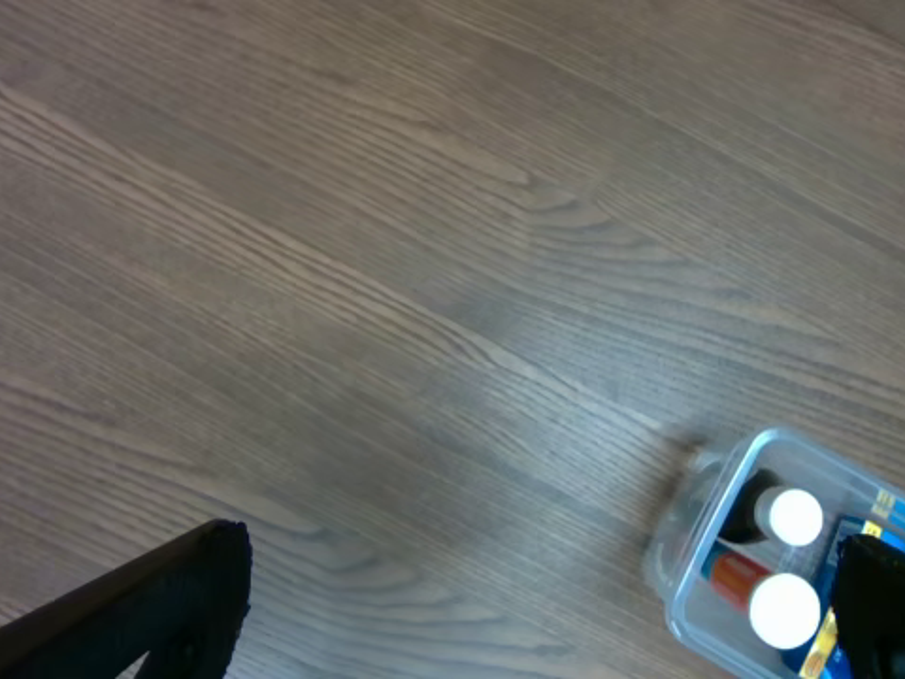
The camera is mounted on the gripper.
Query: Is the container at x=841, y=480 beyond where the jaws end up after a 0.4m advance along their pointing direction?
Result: no
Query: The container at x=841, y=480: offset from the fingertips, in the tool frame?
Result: right: 18cm, down: 16cm and forward: 22cm
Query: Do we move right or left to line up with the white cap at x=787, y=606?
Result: right
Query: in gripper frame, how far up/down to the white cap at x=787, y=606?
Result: down: 17cm
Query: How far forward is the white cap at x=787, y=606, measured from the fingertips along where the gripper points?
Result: about 14cm
